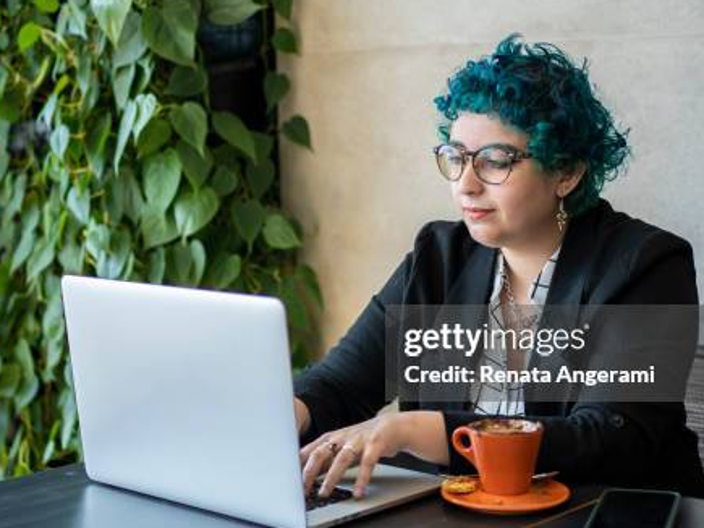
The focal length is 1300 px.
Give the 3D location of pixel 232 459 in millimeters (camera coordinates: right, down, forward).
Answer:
(-142, 232, 1542)

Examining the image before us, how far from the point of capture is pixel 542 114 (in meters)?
2.10

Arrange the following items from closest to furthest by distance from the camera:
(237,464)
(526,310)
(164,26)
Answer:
(237,464) < (526,310) < (164,26)

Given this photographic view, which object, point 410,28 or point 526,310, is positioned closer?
point 526,310

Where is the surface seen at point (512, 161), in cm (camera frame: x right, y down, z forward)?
(26, -16, 209)

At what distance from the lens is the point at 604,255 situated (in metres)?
2.08

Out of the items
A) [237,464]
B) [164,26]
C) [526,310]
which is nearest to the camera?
[237,464]

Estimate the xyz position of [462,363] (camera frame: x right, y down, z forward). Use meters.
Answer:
(0.18, 0.17, 2.20)

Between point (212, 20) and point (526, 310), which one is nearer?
point (526, 310)

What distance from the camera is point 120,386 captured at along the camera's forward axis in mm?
1659

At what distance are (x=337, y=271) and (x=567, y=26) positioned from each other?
2.71ft

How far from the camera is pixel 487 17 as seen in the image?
2694mm

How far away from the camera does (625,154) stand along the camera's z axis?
7.48 feet

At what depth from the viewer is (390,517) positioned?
1.58 meters

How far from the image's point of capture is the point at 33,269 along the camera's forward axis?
3.01 meters

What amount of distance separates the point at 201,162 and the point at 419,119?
19.5 inches

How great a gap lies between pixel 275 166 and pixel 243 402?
66.9 inches

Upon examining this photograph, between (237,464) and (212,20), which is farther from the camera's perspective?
(212,20)

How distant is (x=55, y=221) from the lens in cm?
300

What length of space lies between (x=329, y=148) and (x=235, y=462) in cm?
158

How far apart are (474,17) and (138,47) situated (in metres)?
0.73

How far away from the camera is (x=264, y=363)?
1.46 m

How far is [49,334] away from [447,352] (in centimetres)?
119
